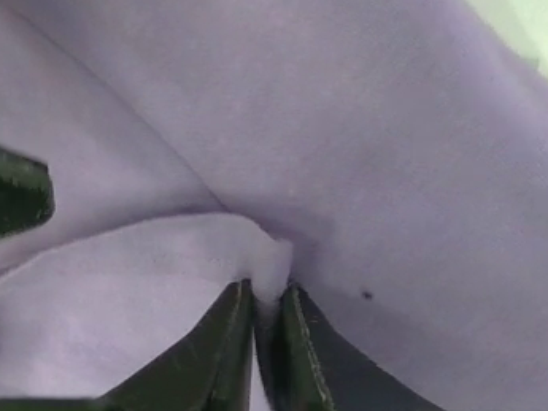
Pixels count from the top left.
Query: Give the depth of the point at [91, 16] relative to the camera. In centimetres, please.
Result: 14.7
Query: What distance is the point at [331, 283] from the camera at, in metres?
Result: 0.145
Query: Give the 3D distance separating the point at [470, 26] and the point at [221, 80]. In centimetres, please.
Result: 5.3
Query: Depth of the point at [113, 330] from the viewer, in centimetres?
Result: 17.0
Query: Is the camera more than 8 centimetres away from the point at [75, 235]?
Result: Yes
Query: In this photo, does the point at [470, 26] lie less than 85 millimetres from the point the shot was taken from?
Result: No
